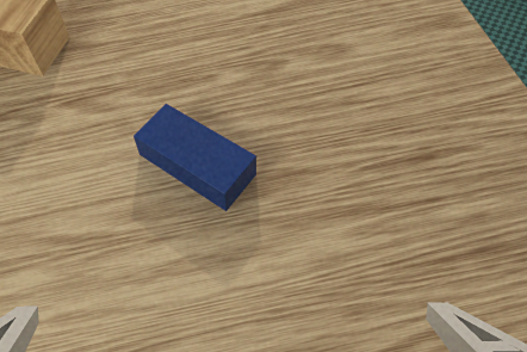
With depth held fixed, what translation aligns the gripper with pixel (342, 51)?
12.4 centimeters right; 5.3 centimeters up
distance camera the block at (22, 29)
42.6 centimeters
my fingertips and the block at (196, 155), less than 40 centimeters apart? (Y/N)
Y
